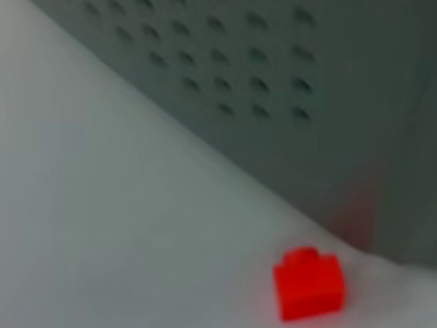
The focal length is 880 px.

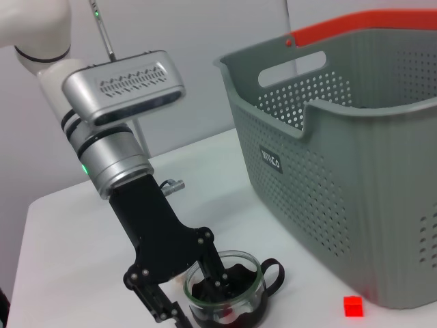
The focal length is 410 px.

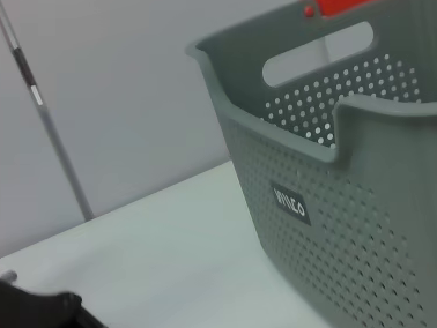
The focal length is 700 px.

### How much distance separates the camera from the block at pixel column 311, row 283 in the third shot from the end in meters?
0.209

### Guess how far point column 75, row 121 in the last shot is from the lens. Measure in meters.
0.835

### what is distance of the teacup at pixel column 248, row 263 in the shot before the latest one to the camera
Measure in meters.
0.412

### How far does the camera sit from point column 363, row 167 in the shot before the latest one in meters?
0.307

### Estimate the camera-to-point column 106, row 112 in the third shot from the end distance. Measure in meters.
0.256

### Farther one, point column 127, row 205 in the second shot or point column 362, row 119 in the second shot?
point column 127, row 205 in the second shot

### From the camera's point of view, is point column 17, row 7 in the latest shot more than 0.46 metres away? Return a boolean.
true

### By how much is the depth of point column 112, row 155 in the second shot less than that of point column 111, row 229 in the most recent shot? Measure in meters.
0.440

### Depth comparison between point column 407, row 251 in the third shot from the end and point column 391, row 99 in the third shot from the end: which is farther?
point column 407, row 251 in the third shot from the end

